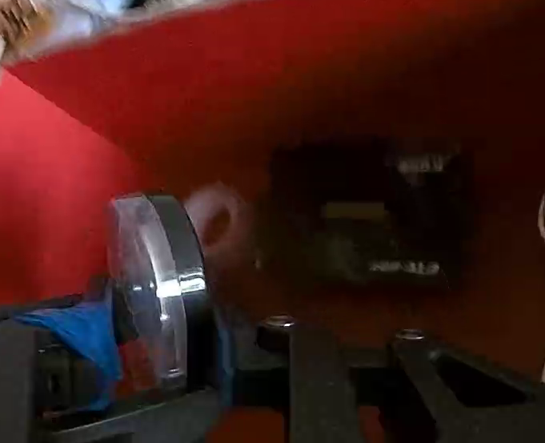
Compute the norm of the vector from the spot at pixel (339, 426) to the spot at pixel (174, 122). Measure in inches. 8.6 in.
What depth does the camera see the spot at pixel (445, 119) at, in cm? 22.3 cm.
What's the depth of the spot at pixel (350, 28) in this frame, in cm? 18.2 cm.
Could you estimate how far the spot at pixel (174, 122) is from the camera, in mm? 268 mm.
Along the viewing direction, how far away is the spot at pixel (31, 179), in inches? 10.3 in.
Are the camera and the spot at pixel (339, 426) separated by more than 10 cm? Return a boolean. False
